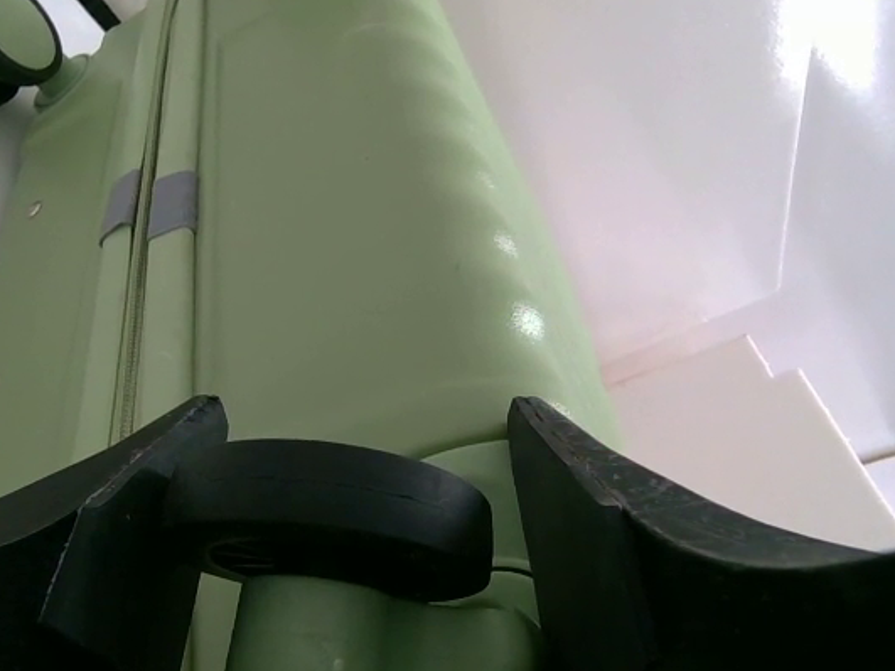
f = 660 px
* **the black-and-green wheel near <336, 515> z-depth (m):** 0.092
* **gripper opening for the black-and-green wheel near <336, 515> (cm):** 2.0
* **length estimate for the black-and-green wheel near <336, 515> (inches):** 2.0
